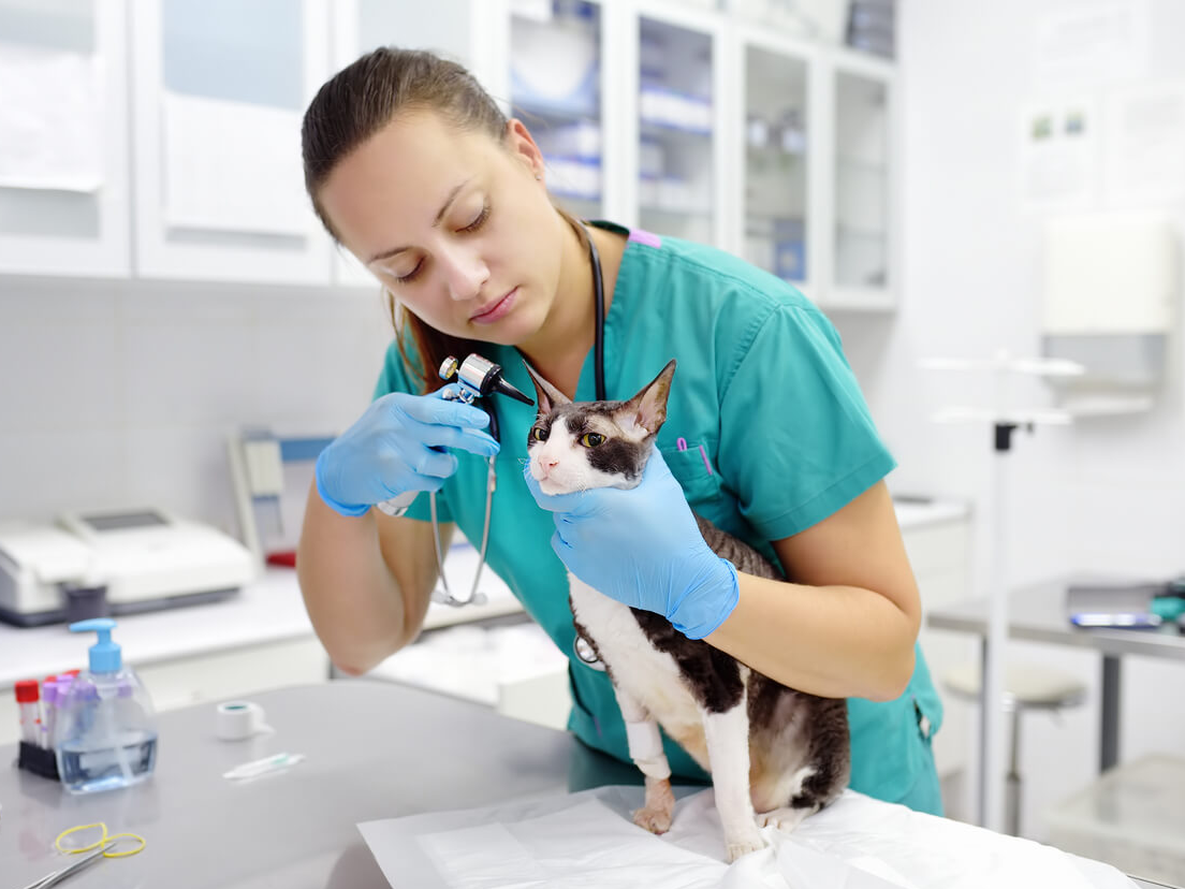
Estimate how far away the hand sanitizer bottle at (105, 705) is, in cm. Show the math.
Endpoints: (88, 619), (116, 788)
Physical size ≈ 17.3 cm
Size in pixels = sqrt((116 - 88)^2 + (788 - 619)^2) = 171 px
Focal length ≈ 1090 px
Depth = focal length * physical size / size in pixels = 1090 * 17.3 / 171 = 110.3 cm
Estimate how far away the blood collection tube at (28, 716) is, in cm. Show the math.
Endpoints: (25, 679), (32, 743)
Physical size ≈ 6.9 cm
Size in pixels = sqrt((32 - 25)^2 + (743 - 679)^2) = 64 px
Depth = focal length * physical size / size in pixels = 1090 * 6.9 / 64 = 117.5 cm
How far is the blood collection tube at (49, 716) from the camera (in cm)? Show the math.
Endpoints: (50, 675), (46, 747)
Physical size ≈ 7.5 cm
Size in pixels = sqrt((50 - 46)^2 + (747 - 675)^2) = 72 px
Depth = focal length * physical size / size in pixels = 1090 * 7.5 / 72 = 113.5 cm
